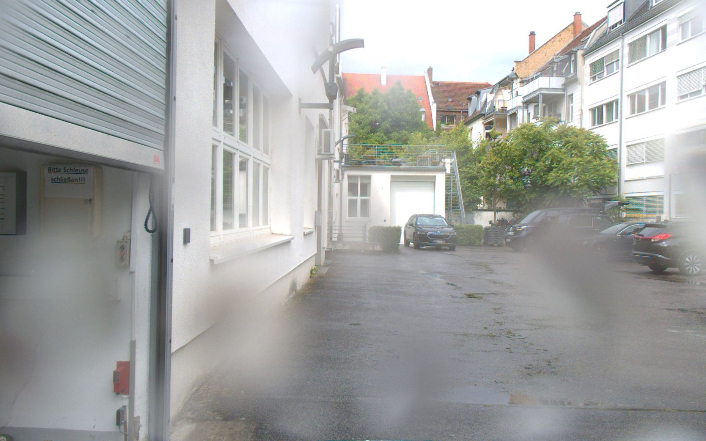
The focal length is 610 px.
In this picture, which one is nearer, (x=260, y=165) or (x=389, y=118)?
(x=260, y=165)

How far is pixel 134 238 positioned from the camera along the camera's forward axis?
3.83 m

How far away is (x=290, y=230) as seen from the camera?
31.7 ft

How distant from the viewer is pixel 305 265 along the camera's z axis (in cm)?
1198

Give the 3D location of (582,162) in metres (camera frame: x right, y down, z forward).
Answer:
(13.80, -3.36, 36.83)

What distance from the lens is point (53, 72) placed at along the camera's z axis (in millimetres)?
2379

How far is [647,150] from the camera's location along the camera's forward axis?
36.5m

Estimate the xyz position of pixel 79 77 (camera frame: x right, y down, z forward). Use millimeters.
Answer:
(-1175, -584, 2632)

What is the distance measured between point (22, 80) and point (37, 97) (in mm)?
90

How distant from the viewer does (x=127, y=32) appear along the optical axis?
125 inches

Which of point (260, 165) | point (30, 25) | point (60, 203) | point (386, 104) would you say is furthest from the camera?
point (386, 104)

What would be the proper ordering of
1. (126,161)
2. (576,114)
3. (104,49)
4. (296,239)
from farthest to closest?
(576,114), (296,239), (126,161), (104,49)

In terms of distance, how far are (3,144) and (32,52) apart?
0.36m

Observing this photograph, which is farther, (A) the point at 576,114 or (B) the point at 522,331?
(A) the point at 576,114

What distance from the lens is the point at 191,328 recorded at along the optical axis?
14.3 feet

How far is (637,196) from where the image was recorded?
123 ft

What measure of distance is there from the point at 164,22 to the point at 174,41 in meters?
0.15

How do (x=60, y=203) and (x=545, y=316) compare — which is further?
(x=545, y=316)

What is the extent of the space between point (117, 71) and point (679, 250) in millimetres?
16809

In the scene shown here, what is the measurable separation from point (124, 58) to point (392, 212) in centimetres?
3101

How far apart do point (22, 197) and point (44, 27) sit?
1.72 meters

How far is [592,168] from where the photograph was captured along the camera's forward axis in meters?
36.6

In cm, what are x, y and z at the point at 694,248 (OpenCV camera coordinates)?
(922, 74, 1654)
